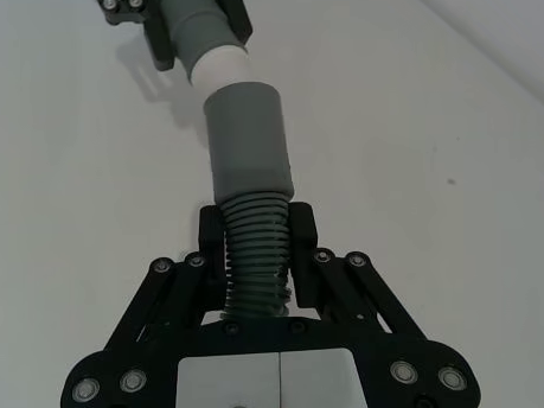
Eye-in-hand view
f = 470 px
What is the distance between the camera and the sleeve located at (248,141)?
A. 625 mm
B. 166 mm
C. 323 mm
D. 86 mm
B.

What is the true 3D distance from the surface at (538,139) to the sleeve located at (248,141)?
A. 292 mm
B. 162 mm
A.

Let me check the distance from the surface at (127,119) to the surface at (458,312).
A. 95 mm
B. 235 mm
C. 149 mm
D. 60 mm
B.

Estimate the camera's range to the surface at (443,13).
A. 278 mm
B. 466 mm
B.

